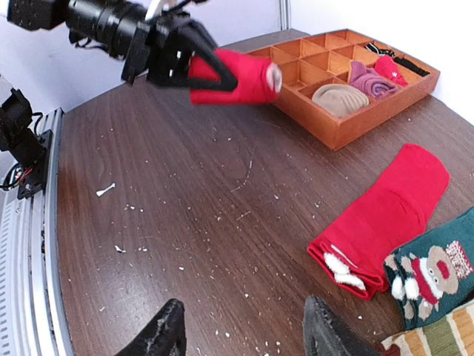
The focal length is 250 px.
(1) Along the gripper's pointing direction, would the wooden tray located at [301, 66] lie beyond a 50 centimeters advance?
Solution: no
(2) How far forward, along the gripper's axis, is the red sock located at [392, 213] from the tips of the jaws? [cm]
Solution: 13.8 centimeters or so.
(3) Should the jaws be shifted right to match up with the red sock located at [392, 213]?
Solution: yes
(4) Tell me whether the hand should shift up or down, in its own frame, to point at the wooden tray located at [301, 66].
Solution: It's up in the gripper's frame.
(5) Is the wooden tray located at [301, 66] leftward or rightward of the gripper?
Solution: The wooden tray located at [301, 66]? right.
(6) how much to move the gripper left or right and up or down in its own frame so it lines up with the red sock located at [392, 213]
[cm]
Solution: You'd move 16.3 centimeters right and 4.3 centimeters down.
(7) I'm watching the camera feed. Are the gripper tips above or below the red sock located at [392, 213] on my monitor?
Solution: The gripper tips appear below the red sock located at [392, 213] in the image.
